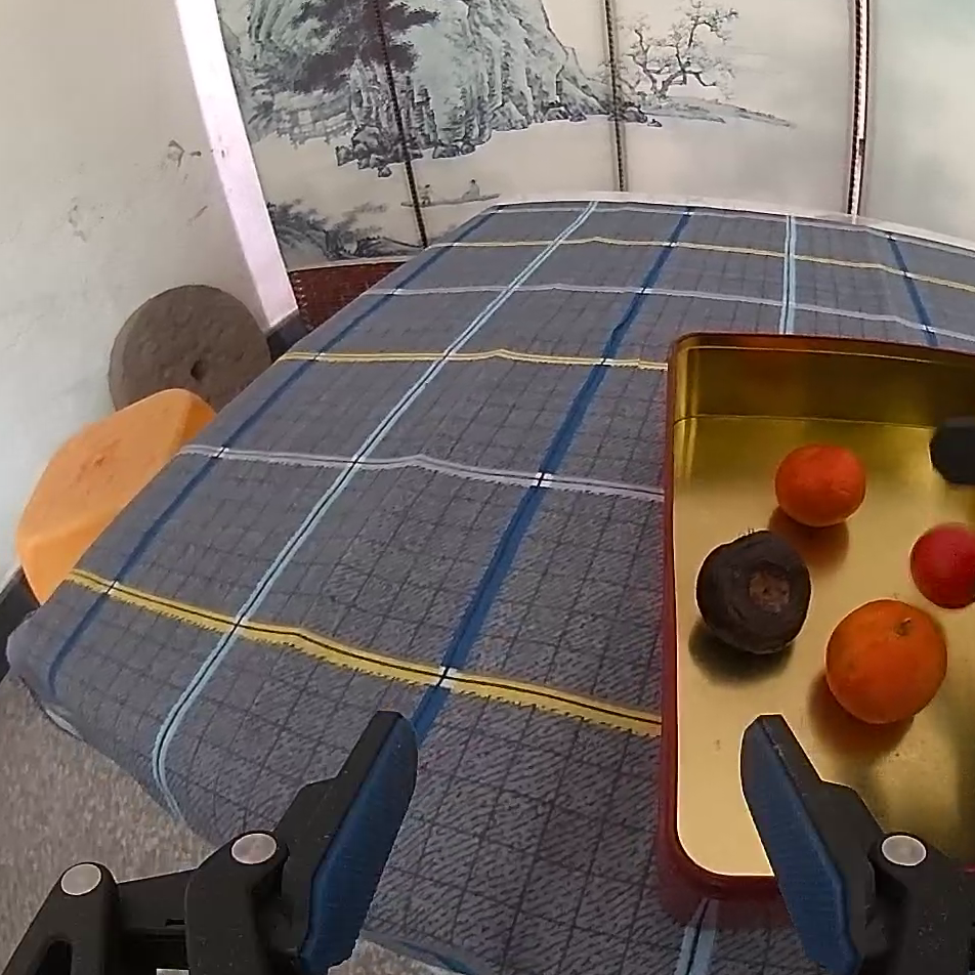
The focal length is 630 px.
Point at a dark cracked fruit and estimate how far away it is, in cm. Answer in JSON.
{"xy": [752, 583], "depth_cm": 20.4}
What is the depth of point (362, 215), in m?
1.343
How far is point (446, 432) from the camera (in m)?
0.324
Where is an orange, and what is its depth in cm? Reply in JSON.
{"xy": [888, 652], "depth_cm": 17.5}
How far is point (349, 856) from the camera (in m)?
0.075
